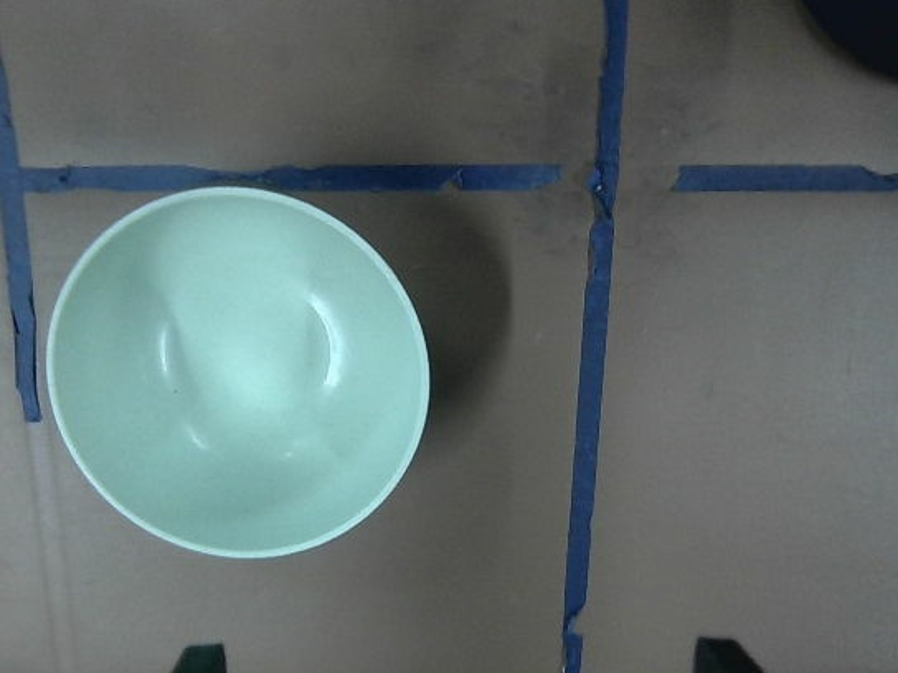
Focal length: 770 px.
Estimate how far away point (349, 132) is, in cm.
29.7
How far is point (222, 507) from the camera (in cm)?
30.3
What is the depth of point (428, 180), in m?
0.301
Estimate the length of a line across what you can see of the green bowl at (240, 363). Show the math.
Physical span: about 13.3 cm
Opposite edges: (48, 372), (428, 372)
Apparent span = 428 - 48 = 380 px
